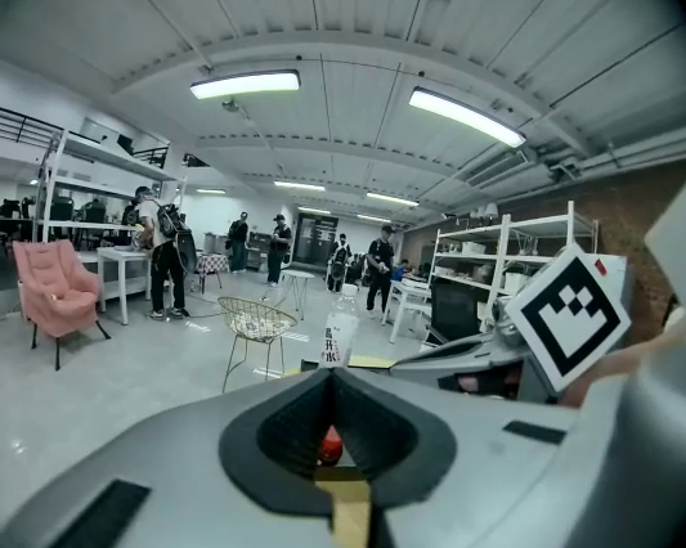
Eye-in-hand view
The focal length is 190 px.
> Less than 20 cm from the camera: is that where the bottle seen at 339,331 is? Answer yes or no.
no
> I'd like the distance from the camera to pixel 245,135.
279.0 cm
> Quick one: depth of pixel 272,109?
210.8 cm
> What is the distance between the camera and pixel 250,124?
208.7 cm
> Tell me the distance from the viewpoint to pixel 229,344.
171.1 cm
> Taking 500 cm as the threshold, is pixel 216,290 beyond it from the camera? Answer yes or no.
no
